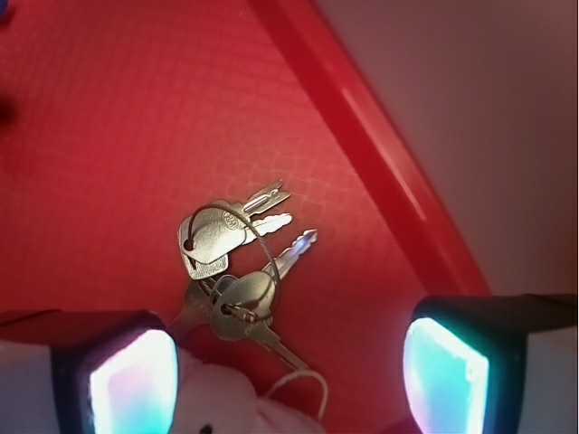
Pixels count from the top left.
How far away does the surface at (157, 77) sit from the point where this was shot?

5.5 inches

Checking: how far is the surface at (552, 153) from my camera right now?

5.2 inches

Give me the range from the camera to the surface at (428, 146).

5.1 inches

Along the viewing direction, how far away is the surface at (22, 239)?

5.5 inches

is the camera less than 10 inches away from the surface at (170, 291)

yes

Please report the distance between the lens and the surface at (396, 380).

5.3 inches

